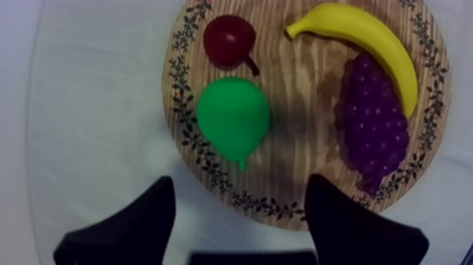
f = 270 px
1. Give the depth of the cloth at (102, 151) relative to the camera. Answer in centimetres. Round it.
33
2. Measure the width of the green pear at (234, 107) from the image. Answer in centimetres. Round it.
7
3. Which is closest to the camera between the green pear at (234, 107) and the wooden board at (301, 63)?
green pear
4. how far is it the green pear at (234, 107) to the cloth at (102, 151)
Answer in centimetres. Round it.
20
